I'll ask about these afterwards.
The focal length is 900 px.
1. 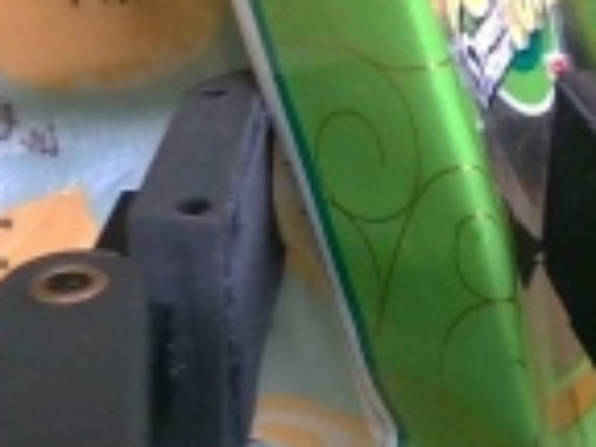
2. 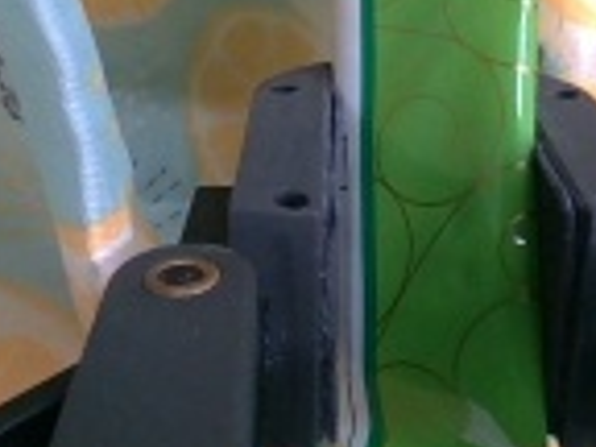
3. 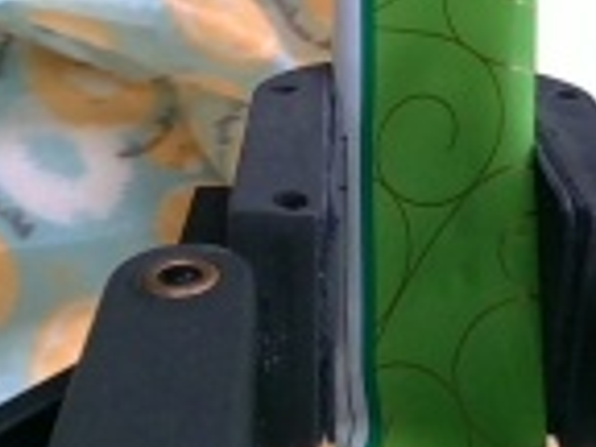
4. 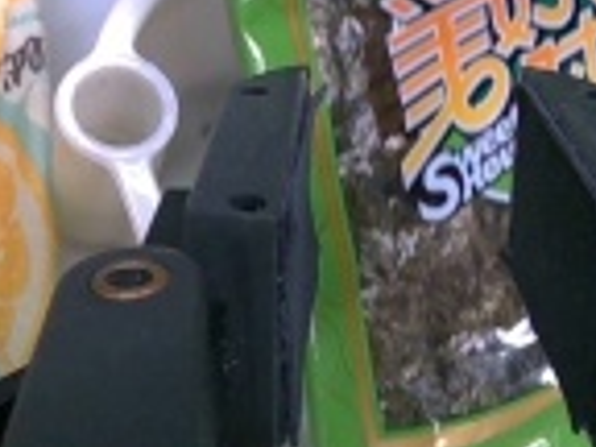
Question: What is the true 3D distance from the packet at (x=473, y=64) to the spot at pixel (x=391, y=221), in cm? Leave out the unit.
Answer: 2.8

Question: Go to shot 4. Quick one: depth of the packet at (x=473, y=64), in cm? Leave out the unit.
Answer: 13.5

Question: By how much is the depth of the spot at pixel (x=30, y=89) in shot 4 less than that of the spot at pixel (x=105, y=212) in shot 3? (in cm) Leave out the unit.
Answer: 14.8

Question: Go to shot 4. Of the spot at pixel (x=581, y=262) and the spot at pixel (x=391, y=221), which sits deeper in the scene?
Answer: spot at pixel (x=391, y=221)

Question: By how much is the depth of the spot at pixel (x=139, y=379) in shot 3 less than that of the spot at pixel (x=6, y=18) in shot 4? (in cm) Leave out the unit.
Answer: 7.9

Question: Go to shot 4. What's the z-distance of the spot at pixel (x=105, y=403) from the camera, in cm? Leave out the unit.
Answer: 5.7

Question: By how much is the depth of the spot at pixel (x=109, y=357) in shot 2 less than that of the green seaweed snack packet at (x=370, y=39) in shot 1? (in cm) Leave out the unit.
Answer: 2.4

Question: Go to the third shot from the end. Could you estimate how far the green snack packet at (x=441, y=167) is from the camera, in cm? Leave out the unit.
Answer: 9.3

